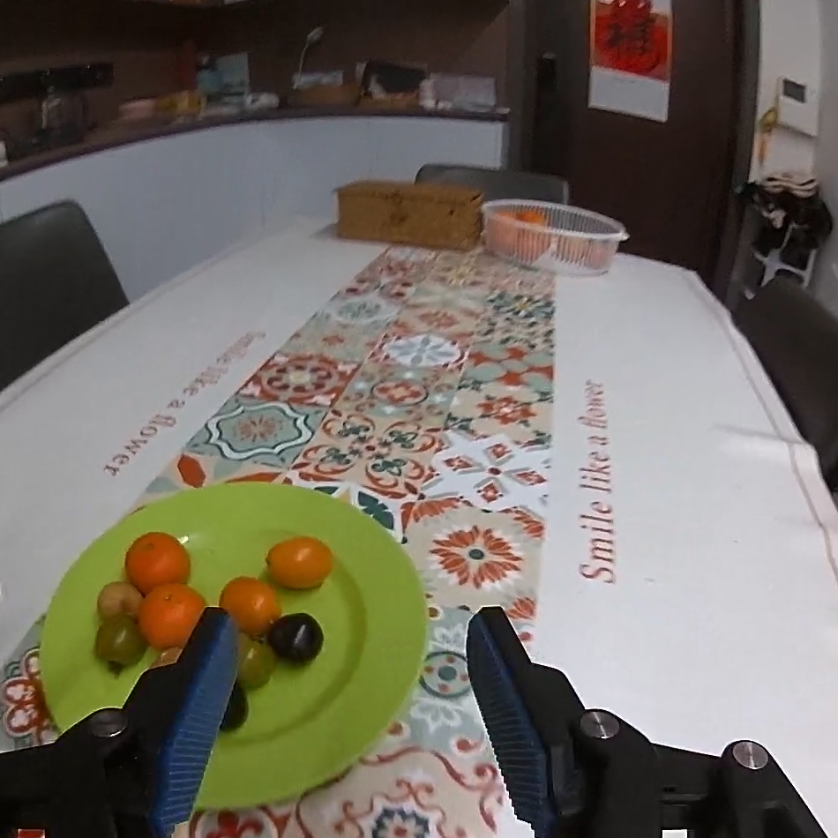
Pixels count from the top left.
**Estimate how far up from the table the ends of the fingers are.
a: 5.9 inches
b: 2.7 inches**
a

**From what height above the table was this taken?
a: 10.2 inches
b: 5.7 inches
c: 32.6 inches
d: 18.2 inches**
a

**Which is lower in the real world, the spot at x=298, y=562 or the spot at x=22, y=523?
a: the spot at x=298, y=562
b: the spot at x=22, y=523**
b

